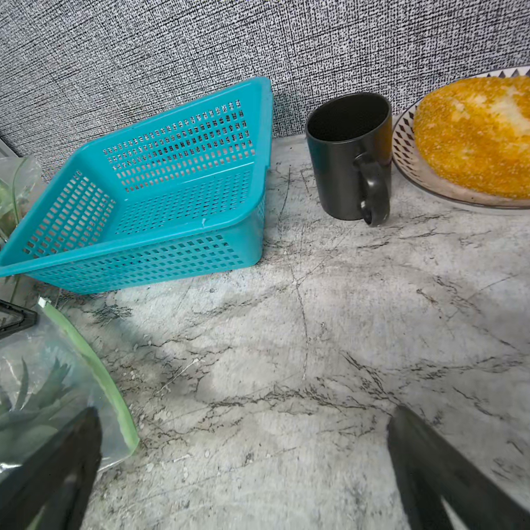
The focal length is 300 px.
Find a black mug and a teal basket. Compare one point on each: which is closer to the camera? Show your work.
Black mug: at (349, 126), depth ≈ 32.9 cm
Teal basket: at (149, 210), depth ≈ 51.6 cm
Depths: 32.9 < 51.6
Closer: black mug
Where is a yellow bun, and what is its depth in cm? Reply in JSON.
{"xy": [517, 137], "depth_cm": 24.7}
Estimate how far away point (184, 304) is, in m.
0.362
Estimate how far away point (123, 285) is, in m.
0.407
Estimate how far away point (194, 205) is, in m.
0.477
